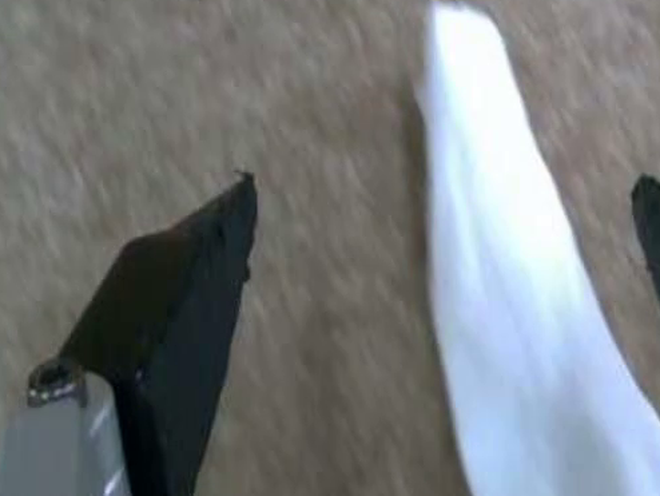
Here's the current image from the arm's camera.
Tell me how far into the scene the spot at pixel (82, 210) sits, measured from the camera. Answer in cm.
16.6 cm.
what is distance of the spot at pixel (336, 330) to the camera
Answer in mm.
149 mm.
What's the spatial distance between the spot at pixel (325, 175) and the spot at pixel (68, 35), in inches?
3.3 in.
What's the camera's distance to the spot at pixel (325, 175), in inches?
6.7 in.
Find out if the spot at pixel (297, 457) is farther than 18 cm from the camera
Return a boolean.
False
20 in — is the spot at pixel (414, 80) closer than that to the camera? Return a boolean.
True
